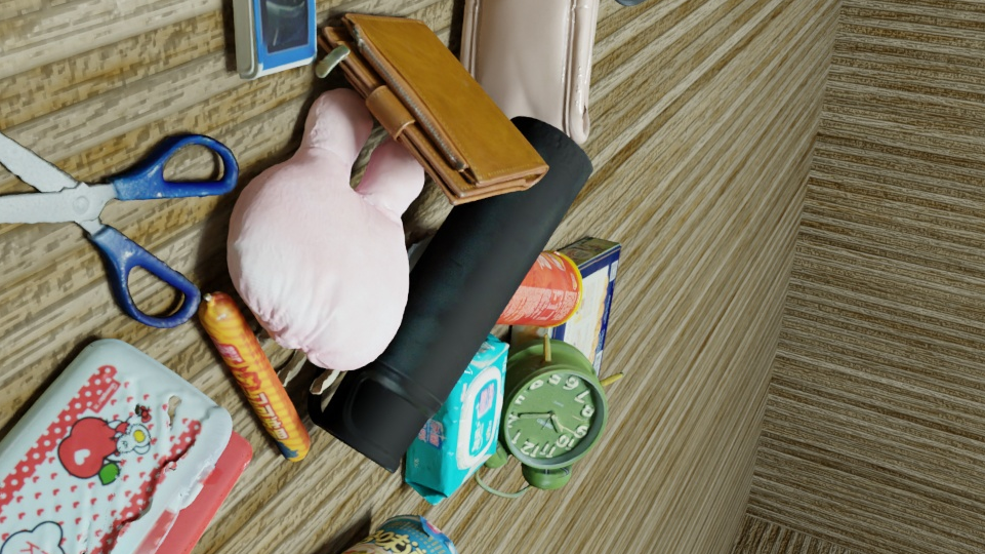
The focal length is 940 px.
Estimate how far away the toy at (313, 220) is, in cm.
54.1
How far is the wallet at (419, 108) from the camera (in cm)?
55.9
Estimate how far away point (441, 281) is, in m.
0.59
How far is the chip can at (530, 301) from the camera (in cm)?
76.9
